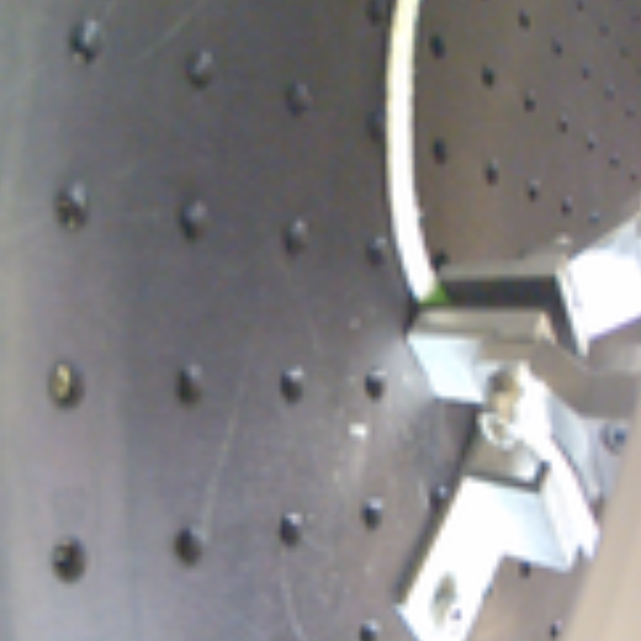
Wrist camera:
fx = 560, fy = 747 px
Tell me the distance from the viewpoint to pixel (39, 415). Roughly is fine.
9 cm.
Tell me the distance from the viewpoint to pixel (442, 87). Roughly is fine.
15 cm.
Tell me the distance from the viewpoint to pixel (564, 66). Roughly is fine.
20 cm.
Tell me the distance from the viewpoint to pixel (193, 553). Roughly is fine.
10 cm.
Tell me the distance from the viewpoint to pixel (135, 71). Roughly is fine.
10 cm.
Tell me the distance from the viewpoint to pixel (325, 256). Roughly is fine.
13 cm.
